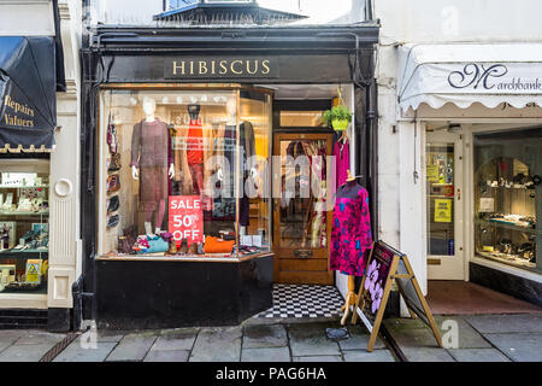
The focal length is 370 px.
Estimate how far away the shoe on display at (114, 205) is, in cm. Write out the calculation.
Edges: (115, 195), (112, 212)
Actual span ≈ 26.0 cm
Span in the image = √((115 - 112)² + (212 - 195)²) = 17 px
Depth = focal length · actual span / span in the image = 370 · 26.0 / 17 = 565.9 cm
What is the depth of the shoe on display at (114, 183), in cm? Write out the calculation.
Edges: (113, 173), (113, 192)
Actual span ≈ 27.8 cm
Span in the image = 192 - 173 = 19 px
Depth = focal length · actual span / span in the image = 370 · 27.8 / 19 = 541.4 cm
